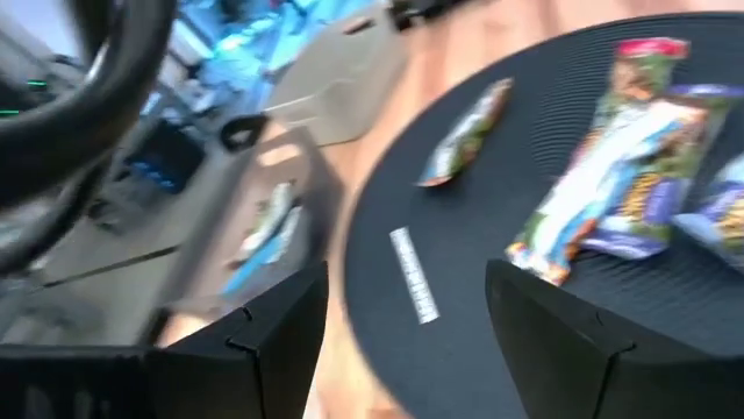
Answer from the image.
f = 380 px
required lateral move for the lone bar near 466,132: right
the strip near 414,276 sideways correction: right: 2.1 cm
axial distance tip to the strip near 414,276: 17.3 cm
the lone bar near 466,132 offset above or below gripper aim (wrist camera): up: 0.8 cm
forward gripper travel left to the lone bar near 466,132: 25.4 cm
